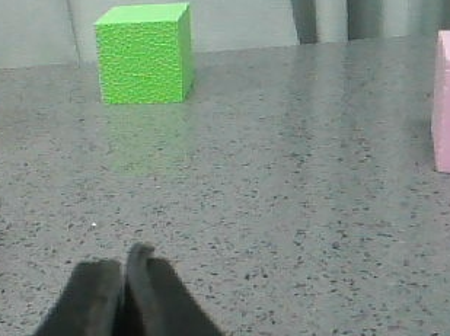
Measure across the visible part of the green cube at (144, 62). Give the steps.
Real size ≈ 7.4 cm
Endpoints: (141, 5), (147, 102)
Size in the image = √((147 - 141)² + (102 - 5)²) = 97 px
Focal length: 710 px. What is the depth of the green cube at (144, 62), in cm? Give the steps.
Distance = focal length · real size / size in the image = 710 · 7.4 / 97 = 54.2 cm
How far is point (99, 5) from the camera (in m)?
0.639
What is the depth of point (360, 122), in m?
0.440
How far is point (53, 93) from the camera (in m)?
0.561
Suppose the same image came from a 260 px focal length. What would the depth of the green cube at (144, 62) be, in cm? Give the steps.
Distance = focal length · real size / size in the image = 260 · 7.4 / 97 = 19.8 cm
